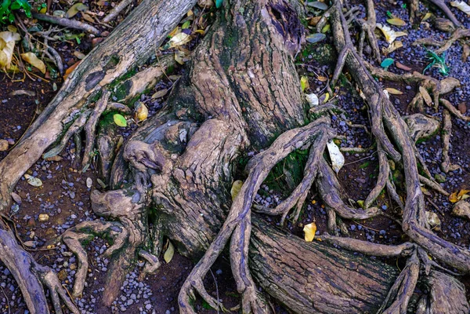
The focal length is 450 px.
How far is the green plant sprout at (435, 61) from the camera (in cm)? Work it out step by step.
Endpoints: (423, 70), (448, 73)
True size ≈ 28.2 cm
Apparent size = √((448 - 423)² + (73 - 70)²) = 25 px
Depth = focal length · true size / apparent size = 450 · 28.2 / 25 = 507.6 cm
